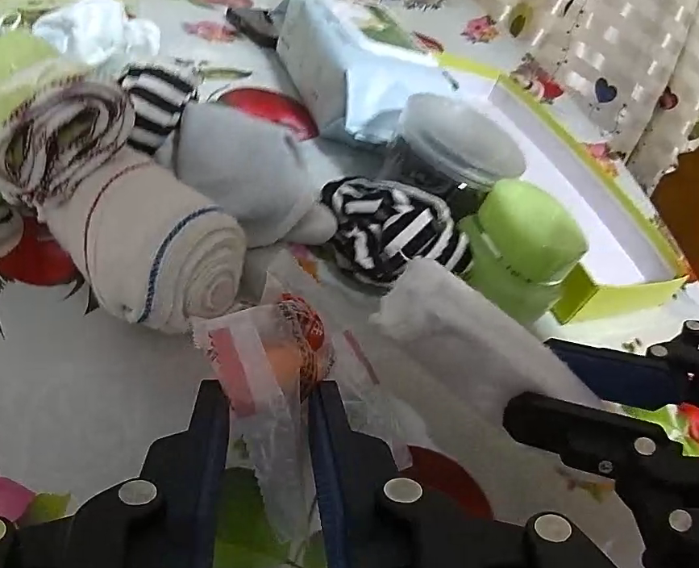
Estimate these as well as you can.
What's the distance to the beige rolled cloth near (154,254) from the camera position? Tell me briefly. Maybe 133 millimeters.
Which lies at a shorter distance from the camera: the point at (60,95) or the grey cloth near (243,165)? Tell me briefly. The point at (60,95) is the nearer one.
how much further back is the point at (547,5) compared to the point at (154,116)
Tell me briefly. 463 millimeters farther.
Who's farther from the camera here, the point at (357,101) or the point at (164,361)? Tell me briefly. The point at (357,101) is further away.
The grey cloth near (243,165) to the beige rolled cloth near (154,254), how far? Tell me briefly. I get 63 millimeters.
How far away from the viewer does the point at (343,215) sit? Tell me briefly. About 224 millimeters from the camera.
Distance, the point at (547,5) to the point at (357,101)? Tell me briefly. They're about 596 millimeters apart.
